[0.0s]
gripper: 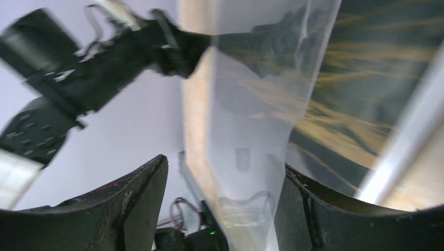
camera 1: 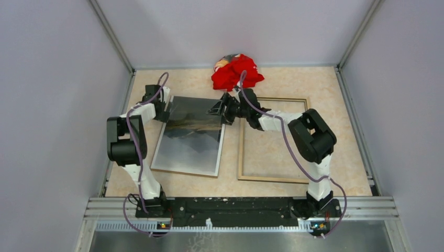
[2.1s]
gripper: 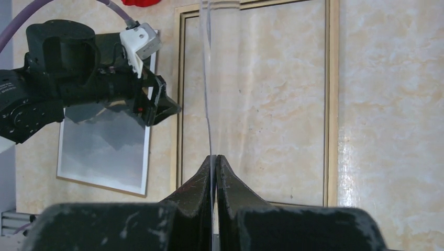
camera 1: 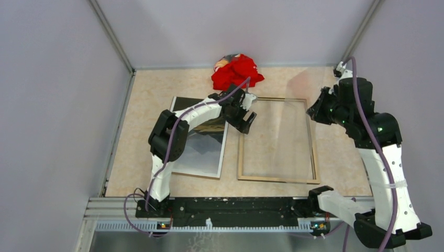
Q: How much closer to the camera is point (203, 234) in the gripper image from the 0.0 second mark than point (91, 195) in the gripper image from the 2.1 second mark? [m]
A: 0.115 m
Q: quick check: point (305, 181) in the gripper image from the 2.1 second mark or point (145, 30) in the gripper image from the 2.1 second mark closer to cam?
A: point (145, 30) in the gripper image from the 2.1 second mark
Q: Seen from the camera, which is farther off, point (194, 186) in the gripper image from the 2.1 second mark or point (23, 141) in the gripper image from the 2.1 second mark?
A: point (23, 141) in the gripper image from the 2.1 second mark
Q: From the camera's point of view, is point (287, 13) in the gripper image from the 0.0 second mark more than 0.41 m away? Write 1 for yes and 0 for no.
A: 0
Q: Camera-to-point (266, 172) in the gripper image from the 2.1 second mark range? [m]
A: 0.458 m
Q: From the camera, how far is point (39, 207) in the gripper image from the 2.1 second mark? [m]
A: 0.660 m
